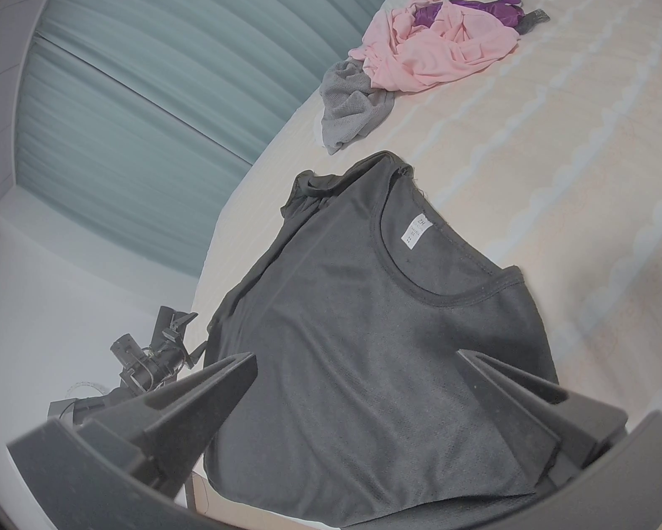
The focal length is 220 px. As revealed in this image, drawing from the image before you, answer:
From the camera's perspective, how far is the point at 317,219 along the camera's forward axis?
0.315 meters

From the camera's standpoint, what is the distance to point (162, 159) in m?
1.335

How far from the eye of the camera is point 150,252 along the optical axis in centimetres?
200.4

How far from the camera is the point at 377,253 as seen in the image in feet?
0.695

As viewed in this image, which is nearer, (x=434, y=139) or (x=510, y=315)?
(x=510, y=315)

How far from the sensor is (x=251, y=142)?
138.3 cm

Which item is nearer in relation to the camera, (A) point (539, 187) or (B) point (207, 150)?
(A) point (539, 187)

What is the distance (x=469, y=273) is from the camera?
0.140 m

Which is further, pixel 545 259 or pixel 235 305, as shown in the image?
pixel 235 305

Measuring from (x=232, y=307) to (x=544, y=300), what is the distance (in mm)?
503

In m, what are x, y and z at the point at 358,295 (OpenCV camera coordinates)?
(0.027, 0.031, 0.213)

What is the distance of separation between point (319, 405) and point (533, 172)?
0.925 ft

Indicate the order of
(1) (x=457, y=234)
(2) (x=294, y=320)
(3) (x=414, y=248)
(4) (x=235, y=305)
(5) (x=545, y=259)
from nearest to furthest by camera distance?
(5) (x=545, y=259), (1) (x=457, y=234), (3) (x=414, y=248), (2) (x=294, y=320), (4) (x=235, y=305)

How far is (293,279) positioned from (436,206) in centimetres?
21.3

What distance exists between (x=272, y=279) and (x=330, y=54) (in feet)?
4.829

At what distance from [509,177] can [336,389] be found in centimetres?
24.1

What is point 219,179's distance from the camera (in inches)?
61.50

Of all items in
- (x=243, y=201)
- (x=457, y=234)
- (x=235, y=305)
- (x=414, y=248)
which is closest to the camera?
(x=457, y=234)

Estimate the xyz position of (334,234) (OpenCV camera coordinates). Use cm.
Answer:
(0.4, -3.9, 27.5)

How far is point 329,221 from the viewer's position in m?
0.293

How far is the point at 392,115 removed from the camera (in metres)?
0.297

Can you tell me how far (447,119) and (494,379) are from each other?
0.273 metres

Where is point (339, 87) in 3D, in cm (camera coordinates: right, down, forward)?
(0.9, -30.6, 30.7)
